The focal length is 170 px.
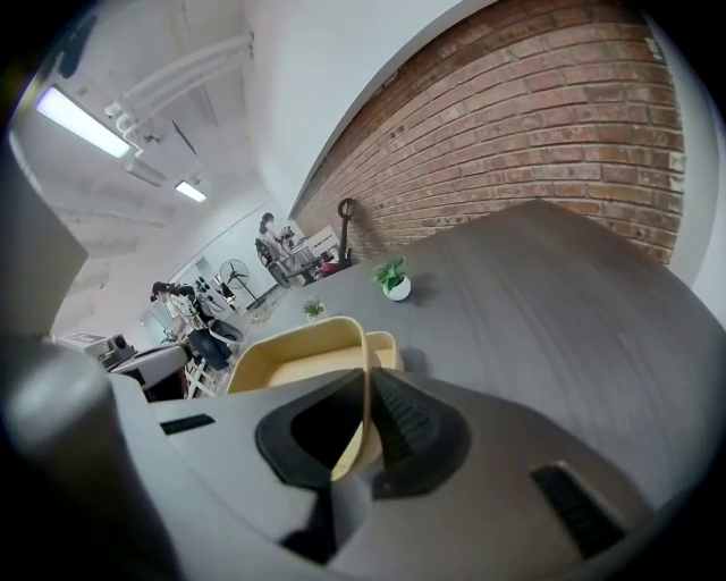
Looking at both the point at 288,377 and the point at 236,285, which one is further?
the point at 236,285

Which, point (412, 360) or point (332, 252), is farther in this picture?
point (332, 252)

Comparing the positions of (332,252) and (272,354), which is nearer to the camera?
(272,354)

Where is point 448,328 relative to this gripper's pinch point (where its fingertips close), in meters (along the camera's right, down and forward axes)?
(0.138, 0.023, 0.159)

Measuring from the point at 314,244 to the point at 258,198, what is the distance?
3.38m

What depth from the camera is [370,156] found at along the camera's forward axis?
0.96 m

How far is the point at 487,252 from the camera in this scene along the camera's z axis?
362 mm

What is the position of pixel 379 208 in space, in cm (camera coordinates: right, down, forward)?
(7.3, -58.2, 126.5)

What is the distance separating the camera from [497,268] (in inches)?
12.12

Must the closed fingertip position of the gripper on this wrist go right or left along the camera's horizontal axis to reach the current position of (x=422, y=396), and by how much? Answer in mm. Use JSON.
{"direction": "right", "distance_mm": 31}

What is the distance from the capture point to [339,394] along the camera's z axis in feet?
0.26

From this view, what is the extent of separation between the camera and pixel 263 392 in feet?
0.21

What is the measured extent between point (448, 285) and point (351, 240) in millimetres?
1918

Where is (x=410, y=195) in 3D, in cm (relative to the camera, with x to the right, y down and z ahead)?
(24.1, -52.7, 95.4)

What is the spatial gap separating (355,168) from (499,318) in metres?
1.34

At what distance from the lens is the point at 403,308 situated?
0.36m

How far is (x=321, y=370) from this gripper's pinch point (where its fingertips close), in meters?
0.07

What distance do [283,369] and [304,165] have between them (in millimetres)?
1863

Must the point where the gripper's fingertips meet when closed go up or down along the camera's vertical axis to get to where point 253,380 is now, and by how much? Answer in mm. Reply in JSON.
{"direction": "down", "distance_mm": 58}

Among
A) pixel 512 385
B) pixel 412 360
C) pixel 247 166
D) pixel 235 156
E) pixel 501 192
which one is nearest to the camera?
pixel 512 385

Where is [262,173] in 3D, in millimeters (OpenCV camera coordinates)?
(-2499, -2559, 3186)

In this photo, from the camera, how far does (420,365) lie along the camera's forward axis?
239 mm

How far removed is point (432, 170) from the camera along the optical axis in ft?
2.38

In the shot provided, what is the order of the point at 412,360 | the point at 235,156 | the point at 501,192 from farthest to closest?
1. the point at 235,156
2. the point at 501,192
3. the point at 412,360

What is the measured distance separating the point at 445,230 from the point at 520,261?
0.31 meters

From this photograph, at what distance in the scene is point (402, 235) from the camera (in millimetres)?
1278

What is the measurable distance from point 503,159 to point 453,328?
66.6 centimetres
